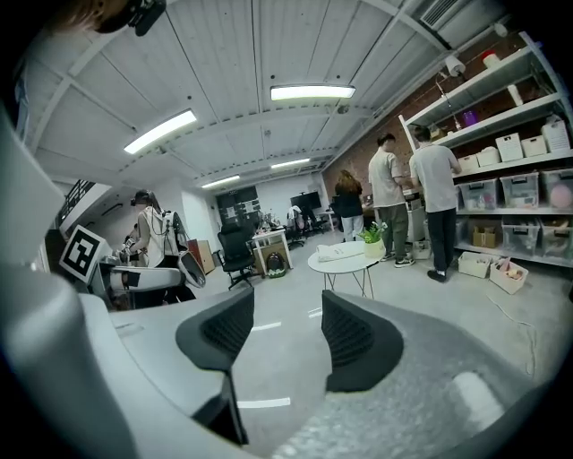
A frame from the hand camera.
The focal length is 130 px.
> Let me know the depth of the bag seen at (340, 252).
around 83.3 cm
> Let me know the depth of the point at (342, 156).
around 388.4 cm
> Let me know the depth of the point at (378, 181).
around 141.7 cm
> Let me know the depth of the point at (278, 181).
around 467.8 cm
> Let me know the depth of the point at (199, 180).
around 364.0 cm
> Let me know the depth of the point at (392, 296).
around 100.6 cm
